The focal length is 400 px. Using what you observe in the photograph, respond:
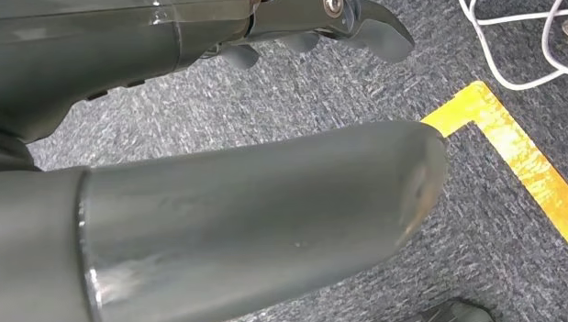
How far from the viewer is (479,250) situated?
0.72 meters

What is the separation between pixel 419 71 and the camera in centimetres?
79.8

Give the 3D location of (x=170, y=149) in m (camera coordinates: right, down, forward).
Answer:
(-0.301, -0.032, 1.060)

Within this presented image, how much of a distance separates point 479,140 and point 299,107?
0.39 m

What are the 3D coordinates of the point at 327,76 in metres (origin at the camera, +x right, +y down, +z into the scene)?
(0.097, -0.190, 0.884)

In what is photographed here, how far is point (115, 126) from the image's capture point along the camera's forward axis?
115.5 centimetres

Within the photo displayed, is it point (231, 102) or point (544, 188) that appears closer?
point (544, 188)

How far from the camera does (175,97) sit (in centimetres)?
106.8

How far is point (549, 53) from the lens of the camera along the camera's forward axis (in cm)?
67.3

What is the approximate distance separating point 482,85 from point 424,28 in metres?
0.17

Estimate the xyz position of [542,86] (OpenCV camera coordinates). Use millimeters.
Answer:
(470, -135, 694)

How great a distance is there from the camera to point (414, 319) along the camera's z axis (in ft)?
2.48

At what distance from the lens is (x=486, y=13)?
749 millimetres

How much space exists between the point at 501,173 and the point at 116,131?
38.97 inches

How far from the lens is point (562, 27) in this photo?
0.68m

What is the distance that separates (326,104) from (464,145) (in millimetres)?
303

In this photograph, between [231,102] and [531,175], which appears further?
[231,102]

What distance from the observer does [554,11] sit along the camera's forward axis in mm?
681

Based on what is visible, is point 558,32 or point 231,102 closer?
point 558,32

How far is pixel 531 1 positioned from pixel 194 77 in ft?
2.55

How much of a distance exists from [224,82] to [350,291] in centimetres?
58.2
